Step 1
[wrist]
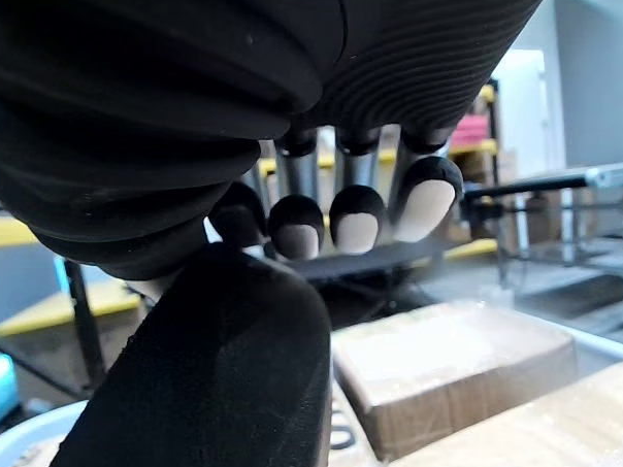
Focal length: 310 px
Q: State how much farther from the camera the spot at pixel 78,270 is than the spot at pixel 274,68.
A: ~78.4 cm
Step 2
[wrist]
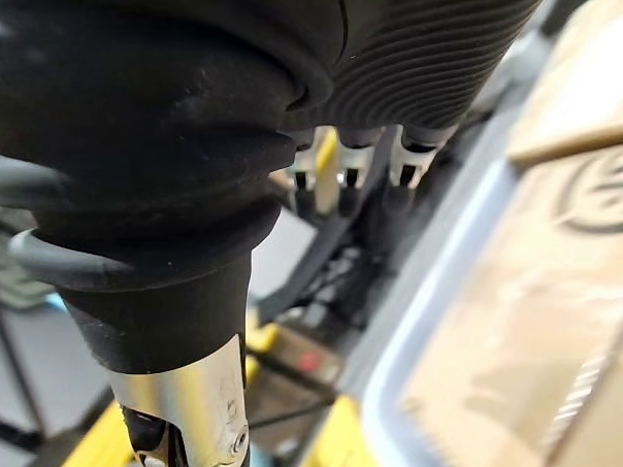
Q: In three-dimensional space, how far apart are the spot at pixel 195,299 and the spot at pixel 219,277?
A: ~0.6 cm
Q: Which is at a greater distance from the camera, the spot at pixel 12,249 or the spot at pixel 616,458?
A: The spot at pixel 616,458
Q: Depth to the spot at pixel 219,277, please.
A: ~6.3 cm
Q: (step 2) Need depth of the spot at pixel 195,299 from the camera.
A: ~6.2 cm
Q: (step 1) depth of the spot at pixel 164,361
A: ~6.8 cm
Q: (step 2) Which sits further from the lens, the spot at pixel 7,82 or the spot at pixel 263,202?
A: The spot at pixel 263,202
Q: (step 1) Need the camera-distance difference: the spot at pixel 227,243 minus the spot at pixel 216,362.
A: ~3.5 cm
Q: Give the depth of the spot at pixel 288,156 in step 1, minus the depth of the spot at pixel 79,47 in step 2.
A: 8.0 cm
